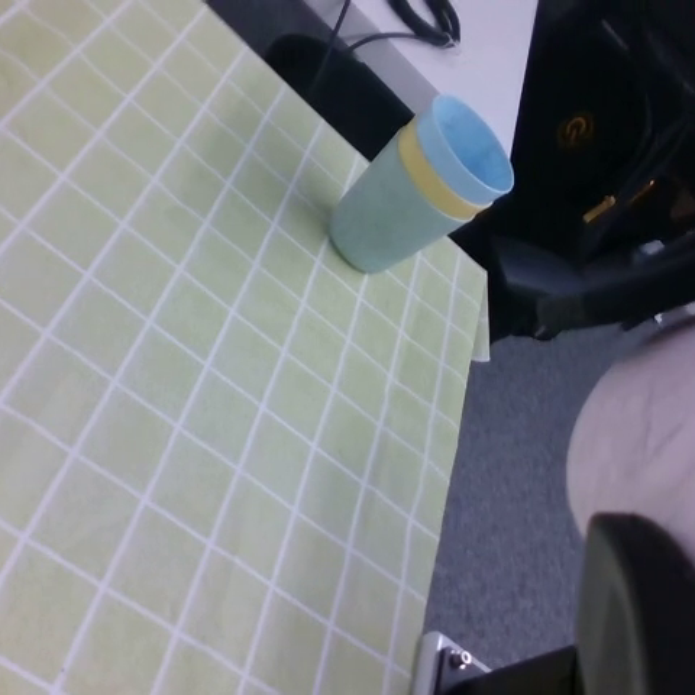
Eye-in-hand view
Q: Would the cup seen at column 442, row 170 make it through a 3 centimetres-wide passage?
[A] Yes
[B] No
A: B
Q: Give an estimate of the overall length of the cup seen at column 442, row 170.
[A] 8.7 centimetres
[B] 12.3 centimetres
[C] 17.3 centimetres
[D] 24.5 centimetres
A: B
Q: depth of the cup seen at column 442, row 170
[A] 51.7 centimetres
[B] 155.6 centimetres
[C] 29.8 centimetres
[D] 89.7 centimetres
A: A
